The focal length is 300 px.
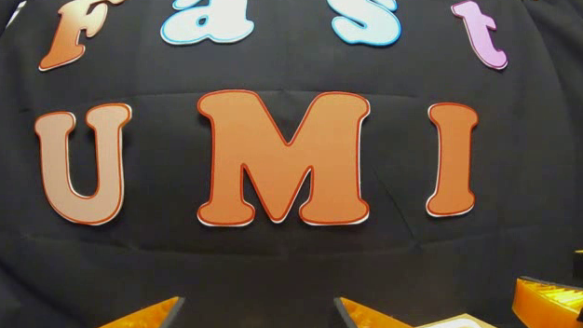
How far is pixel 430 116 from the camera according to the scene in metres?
0.641

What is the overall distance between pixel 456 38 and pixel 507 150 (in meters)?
0.372

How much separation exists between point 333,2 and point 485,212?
2.354 feet

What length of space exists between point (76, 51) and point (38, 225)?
54.6 centimetres

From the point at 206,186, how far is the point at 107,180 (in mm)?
238

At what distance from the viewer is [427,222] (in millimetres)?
638

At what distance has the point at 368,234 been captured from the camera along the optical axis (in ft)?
2.038

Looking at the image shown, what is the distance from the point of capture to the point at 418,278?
647 mm

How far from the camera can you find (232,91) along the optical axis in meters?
0.600

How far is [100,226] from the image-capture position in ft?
1.871

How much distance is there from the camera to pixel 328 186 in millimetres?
599

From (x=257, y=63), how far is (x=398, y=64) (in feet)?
1.094

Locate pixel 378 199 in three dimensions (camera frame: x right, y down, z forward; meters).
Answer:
(0.191, 0.086, 0.627)

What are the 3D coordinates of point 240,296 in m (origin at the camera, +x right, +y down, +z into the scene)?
(-0.108, 0.337, 0.597)

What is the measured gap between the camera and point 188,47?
61.0 cm

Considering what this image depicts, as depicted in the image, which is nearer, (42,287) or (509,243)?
(42,287)

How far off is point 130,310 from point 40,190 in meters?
0.425

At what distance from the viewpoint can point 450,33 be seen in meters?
0.675

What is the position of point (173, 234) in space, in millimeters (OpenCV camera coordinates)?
(-248, 169, 579)
